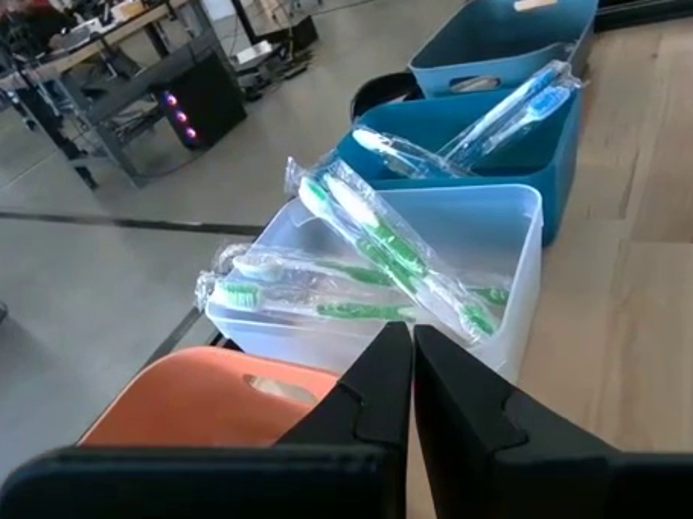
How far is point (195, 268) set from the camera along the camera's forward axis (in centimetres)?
236.5

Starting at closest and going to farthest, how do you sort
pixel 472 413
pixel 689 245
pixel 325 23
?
pixel 472 413
pixel 689 245
pixel 325 23

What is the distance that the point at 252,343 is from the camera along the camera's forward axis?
11.93 inches

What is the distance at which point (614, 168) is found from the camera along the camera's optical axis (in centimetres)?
37.7

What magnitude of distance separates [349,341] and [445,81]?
11.40 inches

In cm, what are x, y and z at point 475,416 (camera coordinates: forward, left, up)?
(6.5, -1.7, -2.1)

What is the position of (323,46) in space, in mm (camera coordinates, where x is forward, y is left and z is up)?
(4754, 216, 2040)

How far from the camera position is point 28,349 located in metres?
2.360

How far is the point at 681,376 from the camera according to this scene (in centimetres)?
23.5

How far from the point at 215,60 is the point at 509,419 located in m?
3.975

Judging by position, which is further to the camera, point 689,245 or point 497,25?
point 497,25

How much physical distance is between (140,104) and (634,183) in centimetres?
427.6

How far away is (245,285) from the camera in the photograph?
308mm

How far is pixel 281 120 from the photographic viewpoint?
3.547 metres

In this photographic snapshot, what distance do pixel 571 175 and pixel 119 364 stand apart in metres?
2.025

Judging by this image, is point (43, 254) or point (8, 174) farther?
point (8, 174)

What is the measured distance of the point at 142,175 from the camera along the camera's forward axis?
3657mm

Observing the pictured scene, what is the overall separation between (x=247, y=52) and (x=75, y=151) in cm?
180.5

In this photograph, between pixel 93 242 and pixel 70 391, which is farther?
pixel 93 242

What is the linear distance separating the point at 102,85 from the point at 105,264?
1.487 m

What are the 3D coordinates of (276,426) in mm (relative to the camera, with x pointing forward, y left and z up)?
(262, 37, -89)

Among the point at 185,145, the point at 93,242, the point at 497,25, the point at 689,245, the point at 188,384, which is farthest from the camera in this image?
the point at 185,145

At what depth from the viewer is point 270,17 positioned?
16.919ft
